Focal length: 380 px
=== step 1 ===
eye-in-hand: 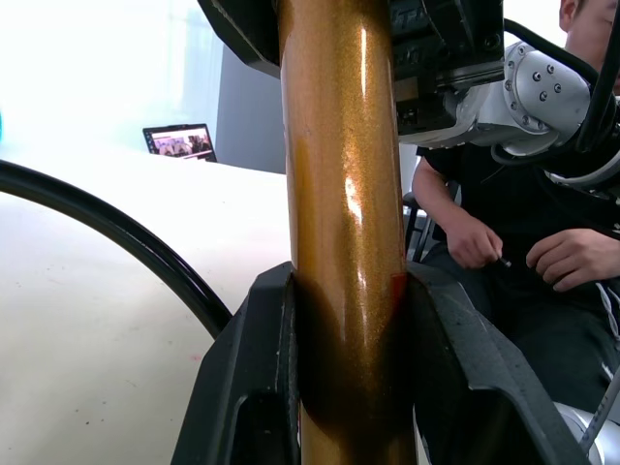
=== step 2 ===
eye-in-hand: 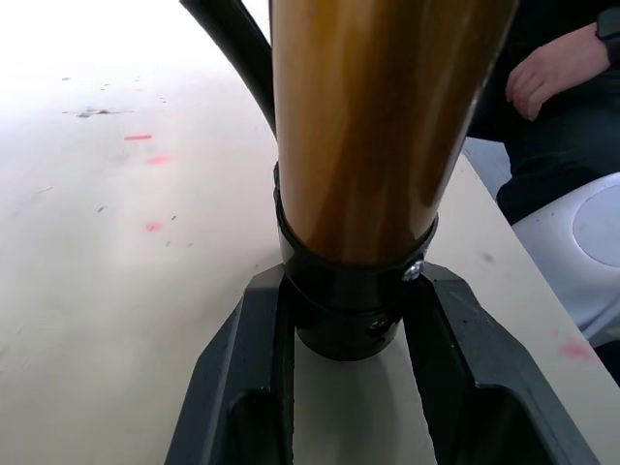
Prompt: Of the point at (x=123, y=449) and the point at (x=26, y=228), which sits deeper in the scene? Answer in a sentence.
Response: Between the point at (x=123, y=449) and the point at (x=26, y=228), the more distant from the lens is the point at (x=26, y=228).

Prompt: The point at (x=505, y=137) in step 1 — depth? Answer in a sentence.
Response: From where the picture was taken, the point at (x=505, y=137) in step 1 is about 24.4 centimeters away.

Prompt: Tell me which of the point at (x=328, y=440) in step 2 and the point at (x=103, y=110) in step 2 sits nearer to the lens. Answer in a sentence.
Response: Depth-wise, of the point at (x=328, y=440) in step 2 and the point at (x=103, y=110) in step 2, the nearer is the point at (x=328, y=440) in step 2.

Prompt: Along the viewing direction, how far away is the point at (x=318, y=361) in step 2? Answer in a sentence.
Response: The estimated depth of the point at (x=318, y=361) in step 2 from the camera is 9.2 centimeters.

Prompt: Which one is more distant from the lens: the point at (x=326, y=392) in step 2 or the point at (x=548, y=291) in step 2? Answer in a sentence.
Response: In terms of distance to the camera, between the point at (x=326, y=392) in step 2 and the point at (x=548, y=291) in step 2 the larger belongs to the point at (x=548, y=291) in step 2.

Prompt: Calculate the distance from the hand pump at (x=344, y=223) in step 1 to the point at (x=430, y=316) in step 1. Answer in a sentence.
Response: Going straight from the hand pump at (x=344, y=223) in step 1 to the point at (x=430, y=316) in step 1 covers 2.5 centimeters.

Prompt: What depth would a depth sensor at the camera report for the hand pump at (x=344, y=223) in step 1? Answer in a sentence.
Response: From the lens, the hand pump at (x=344, y=223) in step 1 is about 8.0 centimeters away.

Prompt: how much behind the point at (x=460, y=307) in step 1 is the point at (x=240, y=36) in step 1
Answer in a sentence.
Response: Taking the point at (x=460, y=307) in step 1 as the reference, the point at (x=240, y=36) in step 1 is farther away by 2.9 centimeters.

